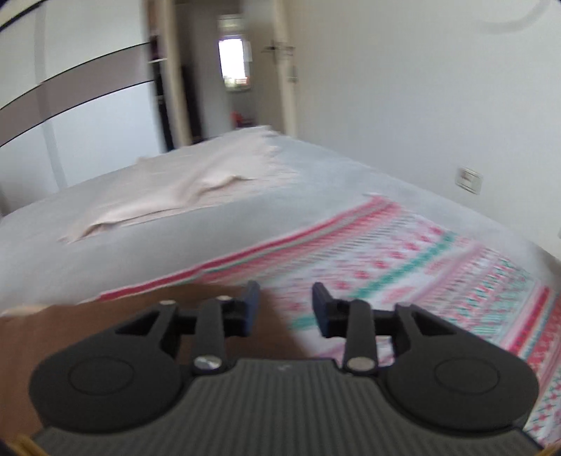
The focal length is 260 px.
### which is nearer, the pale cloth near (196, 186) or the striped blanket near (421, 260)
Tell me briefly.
Going with the striped blanket.

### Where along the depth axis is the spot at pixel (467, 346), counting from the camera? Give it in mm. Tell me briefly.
Depth: 55 millimetres.

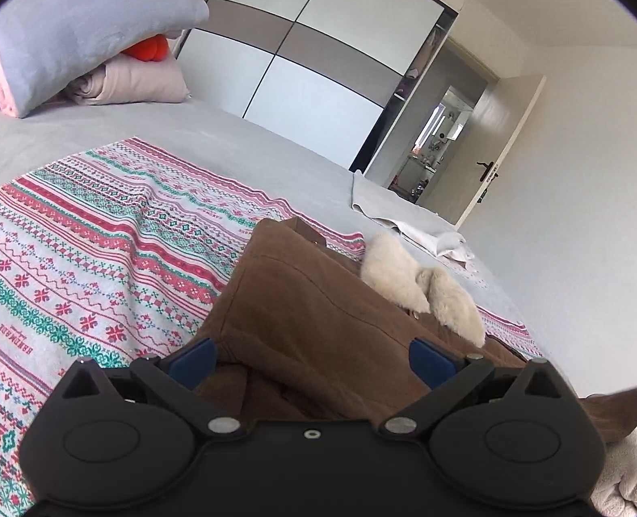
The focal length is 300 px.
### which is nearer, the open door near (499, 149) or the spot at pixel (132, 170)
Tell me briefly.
Going with the spot at pixel (132, 170).

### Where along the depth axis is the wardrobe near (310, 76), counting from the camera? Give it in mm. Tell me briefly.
Depth: 1778 millimetres.

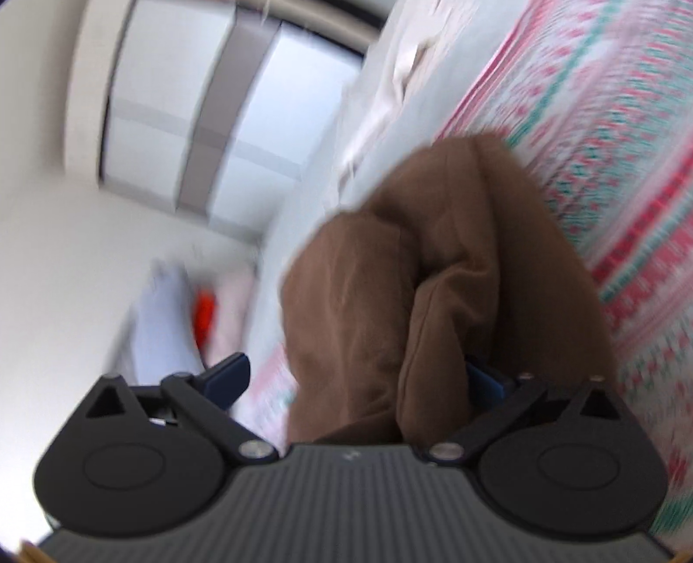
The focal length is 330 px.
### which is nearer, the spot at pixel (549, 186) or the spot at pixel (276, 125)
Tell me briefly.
Going with the spot at pixel (549, 186).

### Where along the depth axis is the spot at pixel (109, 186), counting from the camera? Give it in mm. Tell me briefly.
Depth: 2038 millimetres.

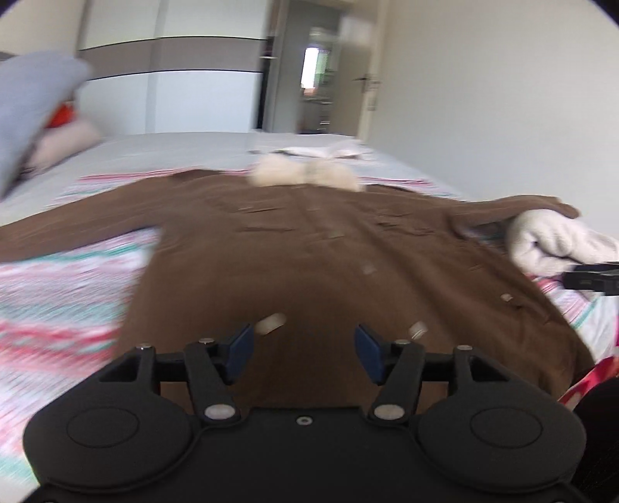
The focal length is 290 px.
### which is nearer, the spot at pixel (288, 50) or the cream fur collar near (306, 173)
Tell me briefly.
Going with the cream fur collar near (306, 173).

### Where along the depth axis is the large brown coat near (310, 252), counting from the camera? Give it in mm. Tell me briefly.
Depth: 357 millimetres.

